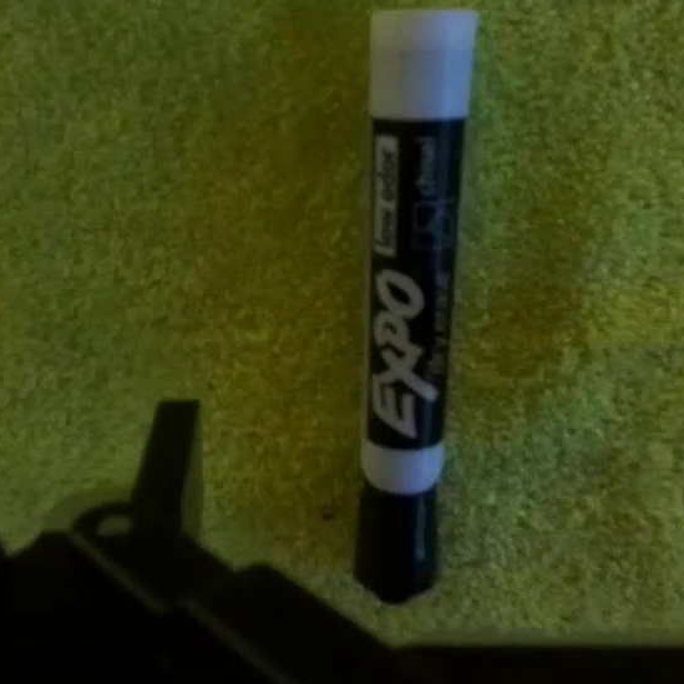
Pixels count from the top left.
How long is the marker, as best you can tell in centimeters?
12.2 cm.
From this vantage point, how far off is the marker in centimeters?
17.1 cm.
check: width of the marker < 3 cm? Write 1 for yes and 0 for no.
1
